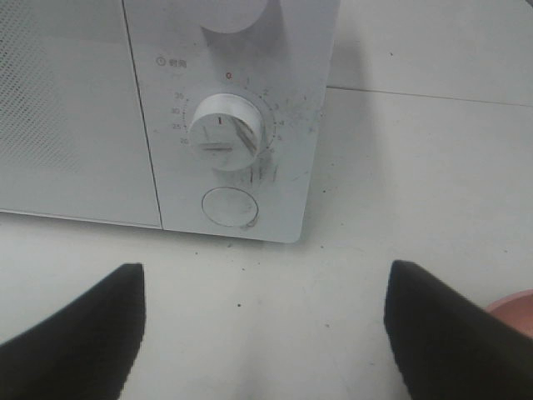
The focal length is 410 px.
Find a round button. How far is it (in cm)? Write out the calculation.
Pixel: (228, 206)
Edge pixels: (202, 207), (257, 207)
Apparent size = 257 - 202 = 55 px
Real size ≈ 3.5 cm
Depth = focal length * real size / apparent size = 410 * 3.5 / 55 = 26.1 cm
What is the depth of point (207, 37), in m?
0.188
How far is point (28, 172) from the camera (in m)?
0.260
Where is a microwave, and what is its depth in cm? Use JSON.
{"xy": [160, 114], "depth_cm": 22.0}
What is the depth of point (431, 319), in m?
0.094
